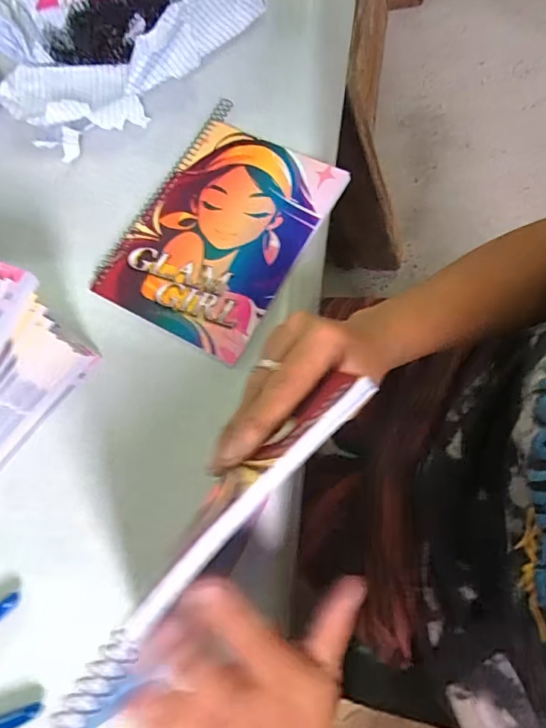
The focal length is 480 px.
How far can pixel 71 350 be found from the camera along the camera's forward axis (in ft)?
1.197

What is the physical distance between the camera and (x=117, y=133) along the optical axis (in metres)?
0.434

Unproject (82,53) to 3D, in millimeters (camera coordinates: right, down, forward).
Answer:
(-192, -319, 464)

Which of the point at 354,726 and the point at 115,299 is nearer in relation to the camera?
the point at 115,299

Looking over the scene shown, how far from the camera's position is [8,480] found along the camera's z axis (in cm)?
38.4

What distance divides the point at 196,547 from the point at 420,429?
28.4 cm

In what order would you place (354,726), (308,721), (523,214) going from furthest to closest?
(523,214) > (354,726) > (308,721)

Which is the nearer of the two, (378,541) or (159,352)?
(159,352)

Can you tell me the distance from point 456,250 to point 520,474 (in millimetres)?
1064

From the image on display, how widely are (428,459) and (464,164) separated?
44.64 inches

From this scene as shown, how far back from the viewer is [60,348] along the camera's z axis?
35.8 centimetres

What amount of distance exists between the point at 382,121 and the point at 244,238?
1216 millimetres

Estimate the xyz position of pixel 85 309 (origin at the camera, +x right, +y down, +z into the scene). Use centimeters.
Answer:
(-15.3, -5.0, 41.0)

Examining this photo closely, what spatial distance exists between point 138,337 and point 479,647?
34.8 centimetres

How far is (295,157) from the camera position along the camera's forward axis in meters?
0.414

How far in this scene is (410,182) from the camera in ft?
4.168

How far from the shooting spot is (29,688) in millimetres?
341

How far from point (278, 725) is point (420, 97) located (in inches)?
59.93

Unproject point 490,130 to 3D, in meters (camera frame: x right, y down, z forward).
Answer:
(0.635, -0.688, 1.264)

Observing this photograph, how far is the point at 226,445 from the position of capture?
24.0 centimetres

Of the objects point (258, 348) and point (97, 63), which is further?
point (97, 63)

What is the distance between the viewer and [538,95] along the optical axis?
1.271 m

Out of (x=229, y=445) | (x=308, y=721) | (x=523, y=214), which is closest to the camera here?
(x=229, y=445)
